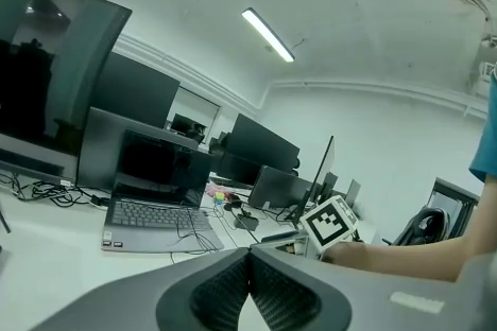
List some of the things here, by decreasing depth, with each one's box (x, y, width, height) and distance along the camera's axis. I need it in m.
1. black monitor: [170, 114, 36, 29], 2.697 m
2. black office chair: [185, 124, 20, 20], 2.516 m
3. black monitor: [345, 179, 15, 29], 1.851 m
4. black monitor: [318, 172, 20, 31], 1.826 m
5. black monitor: [247, 166, 64, 42], 0.919 m
6. black monitor: [215, 152, 46, 34], 0.902 m
7. black monitor: [226, 115, 73, 57], 0.886 m
8. black monitor: [292, 136, 43, 89], 0.653 m
9. gray laptop: [101, 130, 122, 122], 0.487 m
10. black monitor: [91, 52, 88, 76], 0.472 m
11. black keyboard: [112, 201, 99, 29], 0.371 m

